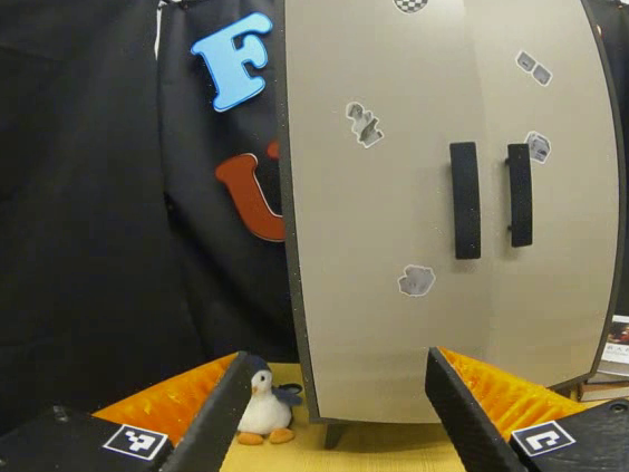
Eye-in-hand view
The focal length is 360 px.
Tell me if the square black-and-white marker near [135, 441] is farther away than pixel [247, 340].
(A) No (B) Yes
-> A
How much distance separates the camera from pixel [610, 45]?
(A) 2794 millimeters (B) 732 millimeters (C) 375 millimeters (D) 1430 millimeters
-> B
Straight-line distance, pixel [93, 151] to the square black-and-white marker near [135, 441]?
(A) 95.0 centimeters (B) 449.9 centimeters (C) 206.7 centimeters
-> A
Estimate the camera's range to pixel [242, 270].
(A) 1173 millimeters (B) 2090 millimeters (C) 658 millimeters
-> A
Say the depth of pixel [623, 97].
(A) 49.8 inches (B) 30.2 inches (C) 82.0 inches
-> B
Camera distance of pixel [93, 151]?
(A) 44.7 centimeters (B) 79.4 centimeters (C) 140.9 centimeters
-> B
